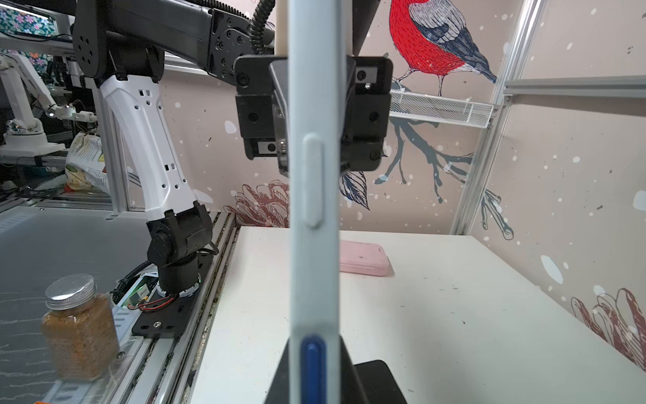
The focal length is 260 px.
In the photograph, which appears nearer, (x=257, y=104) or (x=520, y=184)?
(x=257, y=104)

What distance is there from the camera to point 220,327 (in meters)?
0.415

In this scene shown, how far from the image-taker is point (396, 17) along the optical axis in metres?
0.655

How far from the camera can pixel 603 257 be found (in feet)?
1.735

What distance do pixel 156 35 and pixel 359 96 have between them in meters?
0.275

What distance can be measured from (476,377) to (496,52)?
735 millimetres

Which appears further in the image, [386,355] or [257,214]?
[257,214]

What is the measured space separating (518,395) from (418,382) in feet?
0.461

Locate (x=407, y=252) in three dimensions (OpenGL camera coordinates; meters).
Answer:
(0.222, -0.125, -0.697)

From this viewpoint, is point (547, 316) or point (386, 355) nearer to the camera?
point (386, 355)

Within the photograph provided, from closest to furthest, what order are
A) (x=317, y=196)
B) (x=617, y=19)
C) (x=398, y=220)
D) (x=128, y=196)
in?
(x=317, y=196) < (x=617, y=19) < (x=128, y=196) < (x=398, y=220)

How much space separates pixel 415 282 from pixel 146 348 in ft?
1.665

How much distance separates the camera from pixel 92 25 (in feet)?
1.028

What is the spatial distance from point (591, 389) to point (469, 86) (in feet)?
2.138

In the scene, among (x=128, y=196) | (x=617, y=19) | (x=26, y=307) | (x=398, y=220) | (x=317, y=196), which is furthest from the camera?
(x=398, y=220)

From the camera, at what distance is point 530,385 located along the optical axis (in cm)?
39.7

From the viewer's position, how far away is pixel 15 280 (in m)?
0.439

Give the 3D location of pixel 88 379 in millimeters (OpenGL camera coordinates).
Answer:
(-290, -205, -312)

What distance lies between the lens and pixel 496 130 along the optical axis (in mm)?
765

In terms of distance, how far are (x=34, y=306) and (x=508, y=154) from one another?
1.072m

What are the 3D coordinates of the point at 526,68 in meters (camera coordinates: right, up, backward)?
(0.530, 0.326, -0.694)

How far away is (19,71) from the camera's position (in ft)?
2.915

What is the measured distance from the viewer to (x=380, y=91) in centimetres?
17.8
